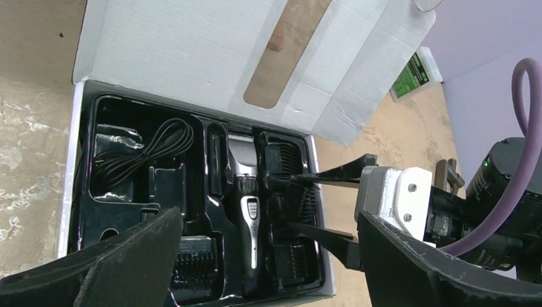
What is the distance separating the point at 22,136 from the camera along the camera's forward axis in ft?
0.94

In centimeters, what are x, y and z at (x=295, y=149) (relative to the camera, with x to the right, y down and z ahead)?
(3.2, -0.5, 41.3)

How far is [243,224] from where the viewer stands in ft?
1.09

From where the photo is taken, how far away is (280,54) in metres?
0.34

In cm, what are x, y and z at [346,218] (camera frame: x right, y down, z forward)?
(12.2, 10.5, 50.8)

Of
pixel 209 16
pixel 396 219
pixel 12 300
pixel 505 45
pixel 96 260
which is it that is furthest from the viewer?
pixel 505 45

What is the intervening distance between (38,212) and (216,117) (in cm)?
18.1

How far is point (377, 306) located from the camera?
112 mm

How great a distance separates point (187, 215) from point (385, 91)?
26.1 cm

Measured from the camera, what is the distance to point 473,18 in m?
0.78

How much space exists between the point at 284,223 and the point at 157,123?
17.2 centimetres

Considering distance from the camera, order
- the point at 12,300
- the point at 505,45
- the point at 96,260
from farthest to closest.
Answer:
the point at 505,45 > the point at 96,260 > the point at 12,300

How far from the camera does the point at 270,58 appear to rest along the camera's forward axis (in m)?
0.34

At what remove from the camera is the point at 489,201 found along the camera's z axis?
0.22 metres

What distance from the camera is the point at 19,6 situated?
321mm

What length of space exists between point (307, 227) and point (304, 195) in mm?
46

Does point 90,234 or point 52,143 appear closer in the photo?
point 90,234

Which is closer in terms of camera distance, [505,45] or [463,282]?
[463,282]

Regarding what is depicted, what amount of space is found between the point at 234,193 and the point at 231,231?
0.04m

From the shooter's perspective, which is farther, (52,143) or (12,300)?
(52,143)

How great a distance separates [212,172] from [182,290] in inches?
4.55

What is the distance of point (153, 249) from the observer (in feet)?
0.38

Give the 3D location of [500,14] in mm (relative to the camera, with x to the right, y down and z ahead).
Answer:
(566, -342, 762)
